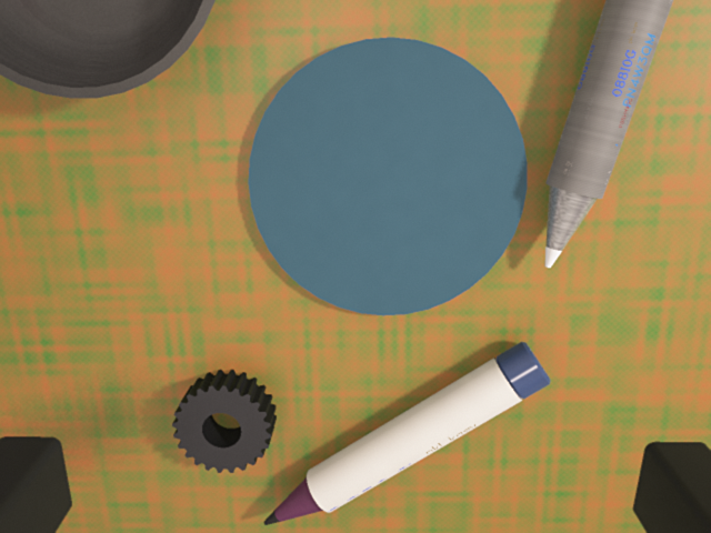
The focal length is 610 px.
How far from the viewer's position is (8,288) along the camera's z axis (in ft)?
0.72

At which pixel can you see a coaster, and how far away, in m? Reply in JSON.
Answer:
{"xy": [388, 176], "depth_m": 0.199}

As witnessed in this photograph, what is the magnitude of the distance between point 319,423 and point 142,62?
0.14m

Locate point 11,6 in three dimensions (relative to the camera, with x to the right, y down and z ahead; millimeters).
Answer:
(-104, -79, 183)

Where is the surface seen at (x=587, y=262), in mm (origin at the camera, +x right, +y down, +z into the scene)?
(80, -1, 209)

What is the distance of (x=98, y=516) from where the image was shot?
0.806ft

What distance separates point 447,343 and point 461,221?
1.82 inches

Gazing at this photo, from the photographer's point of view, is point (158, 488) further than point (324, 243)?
Yes

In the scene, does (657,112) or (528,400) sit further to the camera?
(528,400)

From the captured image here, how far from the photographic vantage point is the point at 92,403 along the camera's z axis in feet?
0.76

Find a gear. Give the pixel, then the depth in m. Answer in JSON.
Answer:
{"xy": [218, 438], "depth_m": 0.225}

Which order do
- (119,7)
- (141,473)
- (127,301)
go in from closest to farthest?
(119,7) < (127,301) < (141,473)

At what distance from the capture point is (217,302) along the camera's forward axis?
0.22m

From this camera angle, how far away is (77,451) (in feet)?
0.78

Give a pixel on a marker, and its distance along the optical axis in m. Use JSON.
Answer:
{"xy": [417, 433], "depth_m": 0.212}

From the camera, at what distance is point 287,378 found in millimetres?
225

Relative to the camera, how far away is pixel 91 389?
0.752 feet

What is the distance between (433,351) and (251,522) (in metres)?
0.10

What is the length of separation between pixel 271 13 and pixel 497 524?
0.676 ft

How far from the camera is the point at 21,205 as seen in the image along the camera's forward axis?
21.0 cm
